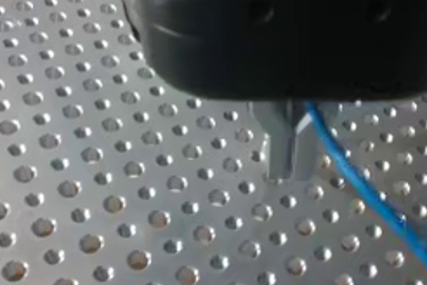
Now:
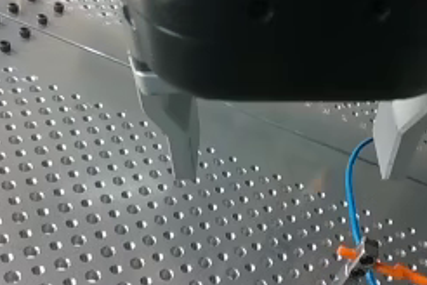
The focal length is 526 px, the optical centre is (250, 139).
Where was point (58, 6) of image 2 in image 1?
out of view
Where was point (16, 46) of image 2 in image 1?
out of view
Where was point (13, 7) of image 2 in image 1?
out of view
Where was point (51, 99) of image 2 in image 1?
out of view
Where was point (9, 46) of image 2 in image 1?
out of view
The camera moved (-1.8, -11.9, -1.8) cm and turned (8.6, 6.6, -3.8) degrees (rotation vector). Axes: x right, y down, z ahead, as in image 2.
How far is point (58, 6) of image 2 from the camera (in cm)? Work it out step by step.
In image 1: out of view, so can't triangulate
Estimated depth ≈ 52.6 cm
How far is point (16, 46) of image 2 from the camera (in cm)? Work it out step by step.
In image 1: out of view, so can't triangulate
Estimated depth ≈ 46.5 cm
